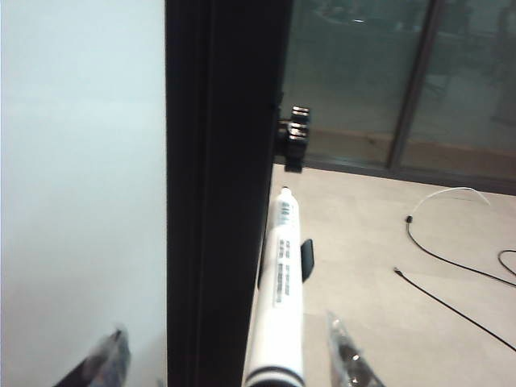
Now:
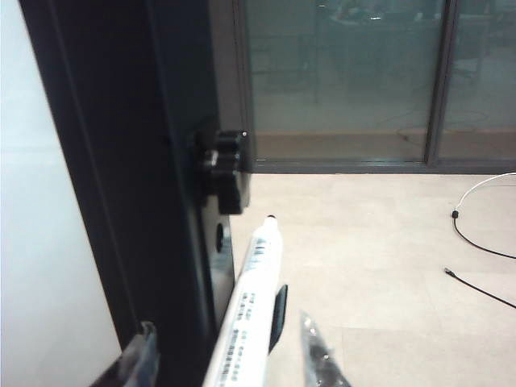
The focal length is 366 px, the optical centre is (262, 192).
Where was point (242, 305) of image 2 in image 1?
[281, 247]
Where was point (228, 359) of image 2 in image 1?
[279, 281]
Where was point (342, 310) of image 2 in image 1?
hidden
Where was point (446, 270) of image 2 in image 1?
[395, 269]
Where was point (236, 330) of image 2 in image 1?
[281, 264]
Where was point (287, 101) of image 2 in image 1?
hidden
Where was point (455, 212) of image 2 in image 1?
[409, 217]
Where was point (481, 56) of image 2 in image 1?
[451, 74]
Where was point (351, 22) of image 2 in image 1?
[336, 22]
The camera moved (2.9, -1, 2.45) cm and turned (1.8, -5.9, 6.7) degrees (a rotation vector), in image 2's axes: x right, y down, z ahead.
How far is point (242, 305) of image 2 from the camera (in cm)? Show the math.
Same point in image 1: (281, 247)
Lens distortion: small
Without the rotation = (281, 247) rotated by (-1.8, 5.9, -6.7) degrees = (326, 255)
Parallax in x = 326 - 242 = 84 px
Pixels from centre = 326 - 262 = 64 px
Depth = (focal length × move right - pixels from centre × move ahead) / parallax = (366 × 2.9 - 64 × 2.45) / 84 = (1061.4 - 156.8) / 84 = 904.6 / 84 = 10.8 cm
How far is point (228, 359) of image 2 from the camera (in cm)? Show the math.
Same point in image 1: (279, 281)
Lens distortion: small
Without the rotation = (279, 281) rotated by (-1.8, 5.9, -6.7) degrees = (329, 289)
Parallax in x = 329 - 228 = 101 px
Pixels from centre = 329 - 262 = 67 px
Depth = (focal length × move right - pixels from centre × move ahead) / parallax = (366 × 2.9 - 67 × 2.45) / 101 = (1061.4 - 164.15) / 101 = 897.25 / 101 = 8.9 cm
